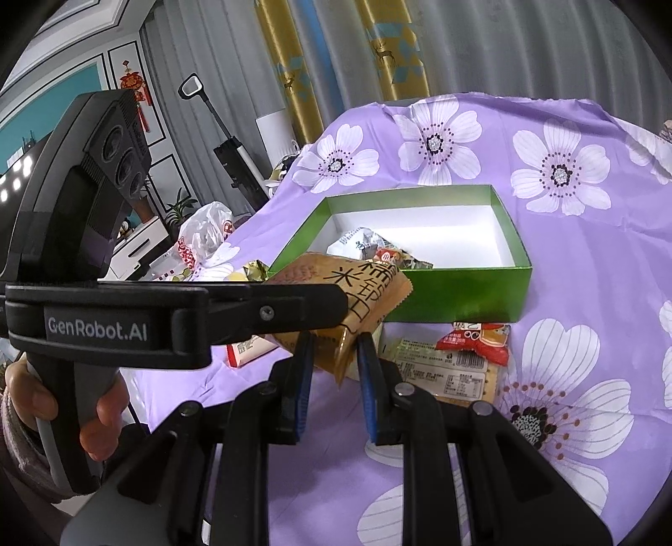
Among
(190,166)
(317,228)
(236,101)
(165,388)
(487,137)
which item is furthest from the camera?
(190,166)

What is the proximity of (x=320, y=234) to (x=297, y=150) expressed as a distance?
94.2 cm

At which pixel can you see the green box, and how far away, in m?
[462, 294], 0.212 m

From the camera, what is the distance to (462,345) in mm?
179

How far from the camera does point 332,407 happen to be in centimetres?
20.4

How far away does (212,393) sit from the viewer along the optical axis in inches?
9.38

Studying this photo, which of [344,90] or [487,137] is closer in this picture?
[487,137]

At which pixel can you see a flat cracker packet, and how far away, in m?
(441, 373), 0.186 m

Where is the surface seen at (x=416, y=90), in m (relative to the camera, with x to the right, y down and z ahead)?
(0.308, -0.720, 0.786)

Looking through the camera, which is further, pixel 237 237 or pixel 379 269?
pixel 237 237

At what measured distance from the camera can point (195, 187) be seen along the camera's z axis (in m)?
2.058

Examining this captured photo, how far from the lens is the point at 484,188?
0.313 meters

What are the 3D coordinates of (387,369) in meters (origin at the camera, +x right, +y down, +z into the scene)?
(0.019, 0.037, 0.093)

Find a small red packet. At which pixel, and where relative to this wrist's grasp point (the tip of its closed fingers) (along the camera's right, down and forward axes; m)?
(474, 340), offset (0.106, 0.016, 0.048)

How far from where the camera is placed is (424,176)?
21.83 inches

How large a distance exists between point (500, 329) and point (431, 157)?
46.4 centimetres

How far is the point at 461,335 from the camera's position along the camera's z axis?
18.8 centimetres

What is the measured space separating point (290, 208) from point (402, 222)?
0.295 m

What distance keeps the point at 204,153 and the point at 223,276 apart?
5.956ft

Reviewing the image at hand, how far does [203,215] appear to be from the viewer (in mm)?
798
